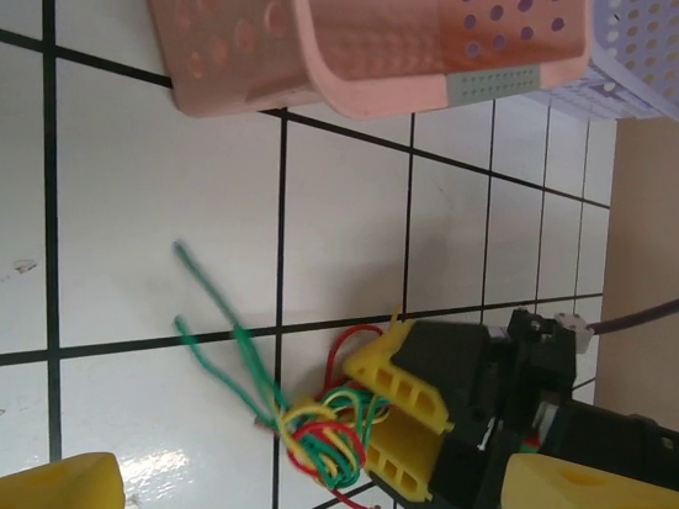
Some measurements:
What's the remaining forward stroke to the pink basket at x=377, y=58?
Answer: Close to 22.0 cm.
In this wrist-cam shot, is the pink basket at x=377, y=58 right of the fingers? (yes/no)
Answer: yes
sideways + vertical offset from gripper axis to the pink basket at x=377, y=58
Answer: Move 3.6 cm right and 7.2 cm up.
